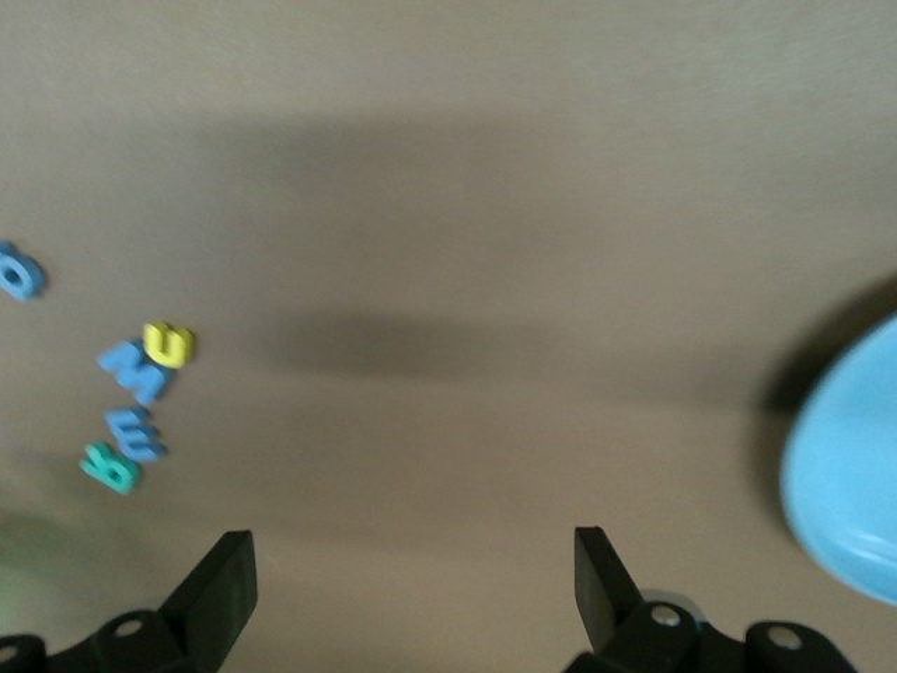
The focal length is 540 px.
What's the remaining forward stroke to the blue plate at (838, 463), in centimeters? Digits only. 10.9
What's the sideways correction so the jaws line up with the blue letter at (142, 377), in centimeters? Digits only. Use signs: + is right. -17.8
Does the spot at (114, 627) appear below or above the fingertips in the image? below
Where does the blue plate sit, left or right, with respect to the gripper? right
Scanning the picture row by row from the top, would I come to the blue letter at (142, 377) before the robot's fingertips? yes
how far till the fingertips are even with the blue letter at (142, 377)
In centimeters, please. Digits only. 17.2
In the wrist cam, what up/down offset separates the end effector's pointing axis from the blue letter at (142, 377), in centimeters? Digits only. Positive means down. -1.6
